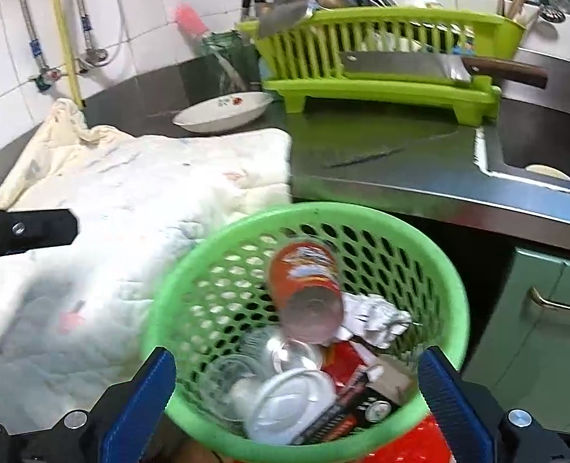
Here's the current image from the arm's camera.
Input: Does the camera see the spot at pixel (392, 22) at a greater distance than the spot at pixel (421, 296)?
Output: yes
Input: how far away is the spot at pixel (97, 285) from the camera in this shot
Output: 26.3 cm
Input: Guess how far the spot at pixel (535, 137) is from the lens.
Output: 55.6 cm
